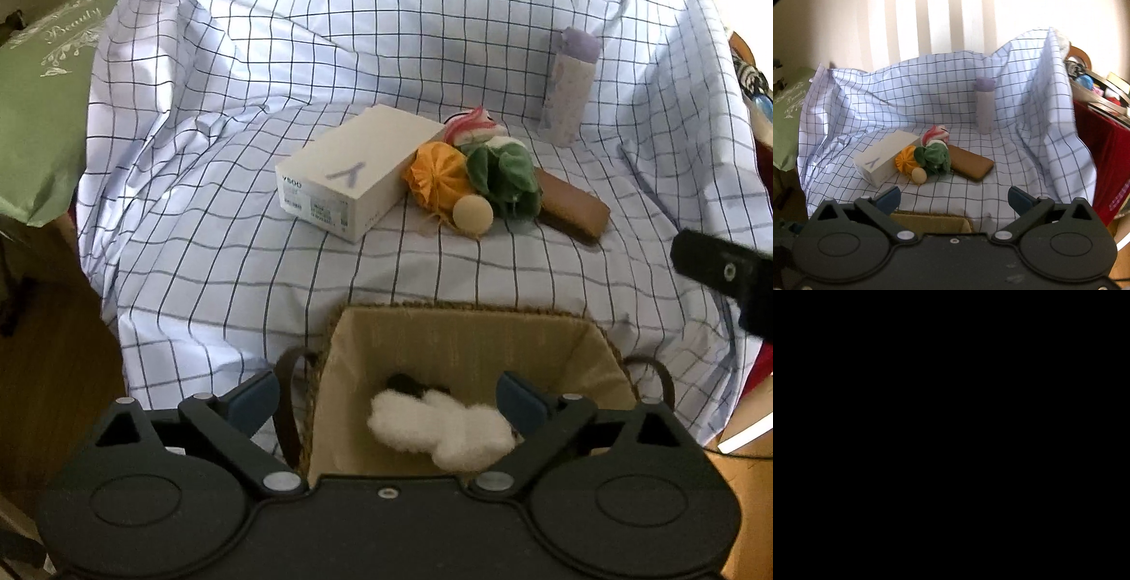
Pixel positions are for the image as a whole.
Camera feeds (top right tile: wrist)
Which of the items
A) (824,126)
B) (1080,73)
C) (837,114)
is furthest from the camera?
(837,114)

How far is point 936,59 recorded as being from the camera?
0.532 meters

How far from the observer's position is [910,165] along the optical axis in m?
0.375

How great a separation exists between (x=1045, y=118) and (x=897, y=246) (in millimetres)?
388

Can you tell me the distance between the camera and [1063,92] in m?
0.319

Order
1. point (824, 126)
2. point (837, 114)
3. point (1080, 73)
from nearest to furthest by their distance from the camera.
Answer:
point (1080, 73) → point (824, 126) → point (837, 114)

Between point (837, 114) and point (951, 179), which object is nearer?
point (951, 179)

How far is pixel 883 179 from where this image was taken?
0.368 metres

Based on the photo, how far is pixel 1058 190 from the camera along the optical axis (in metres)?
0.278

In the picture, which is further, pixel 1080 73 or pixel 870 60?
pixel 870 60

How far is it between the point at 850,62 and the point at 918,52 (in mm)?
317

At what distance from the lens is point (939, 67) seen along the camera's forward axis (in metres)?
0.538

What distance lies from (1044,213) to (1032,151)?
38.6 centimetres

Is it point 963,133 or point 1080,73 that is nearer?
point 1080,73

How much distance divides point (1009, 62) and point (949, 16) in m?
0.288

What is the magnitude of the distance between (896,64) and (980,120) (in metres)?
0.367

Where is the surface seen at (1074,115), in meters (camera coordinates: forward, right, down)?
(0.295, 0.261, -0.069)

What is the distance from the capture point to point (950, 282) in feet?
0.115

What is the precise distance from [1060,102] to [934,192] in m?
0.345

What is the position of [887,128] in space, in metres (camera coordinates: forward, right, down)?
(0.613, -0.265, -0.073)

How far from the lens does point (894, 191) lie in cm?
11.0

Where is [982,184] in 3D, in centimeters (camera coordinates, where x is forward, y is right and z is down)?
(34.8, 5.8, 8.1)

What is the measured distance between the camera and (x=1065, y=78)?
1.114 ft
